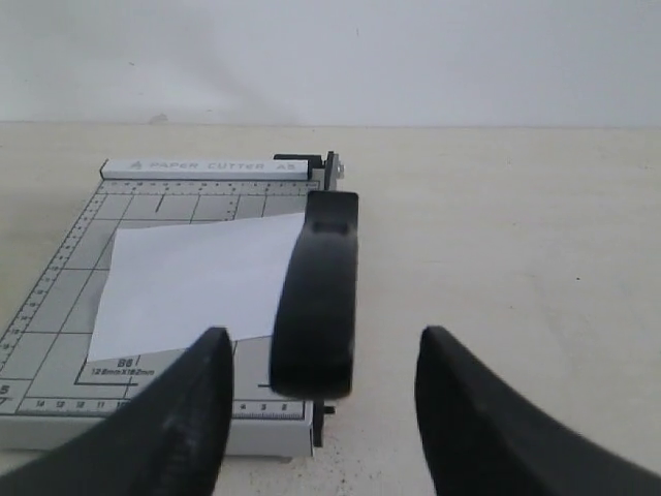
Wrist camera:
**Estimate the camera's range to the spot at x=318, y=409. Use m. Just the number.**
0.25

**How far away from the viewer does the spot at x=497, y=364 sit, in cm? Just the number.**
31

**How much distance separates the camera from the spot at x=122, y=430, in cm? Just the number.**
7

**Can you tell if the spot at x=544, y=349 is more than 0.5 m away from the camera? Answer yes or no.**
No

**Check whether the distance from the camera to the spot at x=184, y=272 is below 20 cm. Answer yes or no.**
No

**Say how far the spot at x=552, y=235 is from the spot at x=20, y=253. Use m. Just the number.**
0.41

